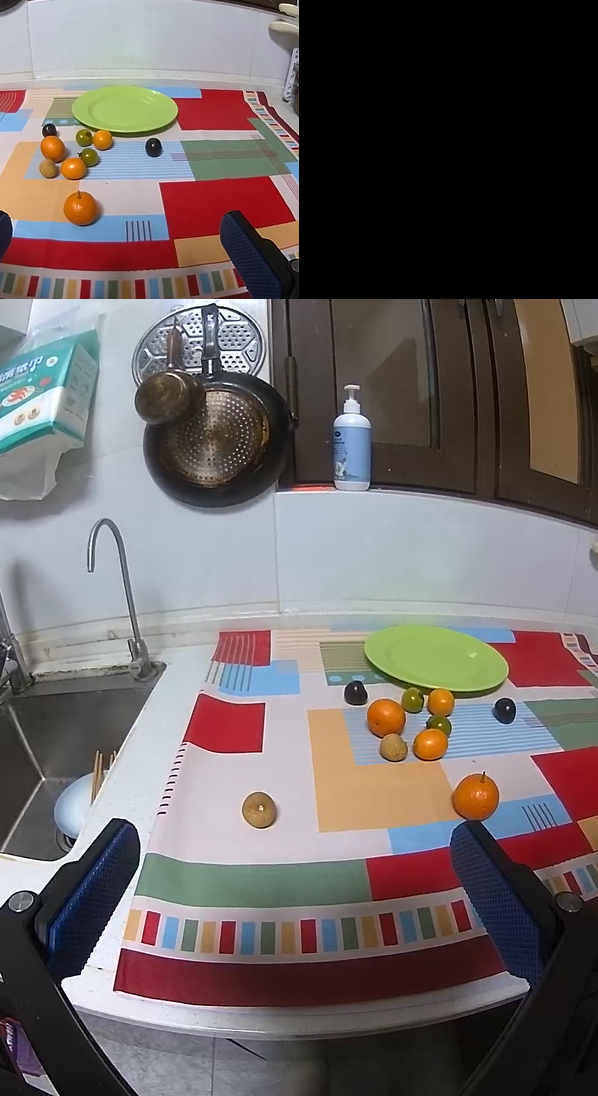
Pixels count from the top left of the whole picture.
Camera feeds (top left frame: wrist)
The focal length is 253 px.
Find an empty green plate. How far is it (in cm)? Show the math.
Position in the image: (124, 108)
Edge pixels: (71, 107), (177, 112)
Span in the image = √((177 - 71)² + (112 - 107)²) = 106 px
True span ≈ 22.0 cm
Distance from the camera = focal length × true span / span in the image = 253 × 22.0 / 106 = 52.5 cm
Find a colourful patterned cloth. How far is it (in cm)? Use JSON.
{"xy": [219, 206], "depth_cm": 30.7}
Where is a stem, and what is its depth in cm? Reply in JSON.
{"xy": [79, 195], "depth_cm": 27.9}
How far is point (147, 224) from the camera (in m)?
0.29
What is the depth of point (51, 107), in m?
0.56
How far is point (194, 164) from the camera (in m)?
0.39
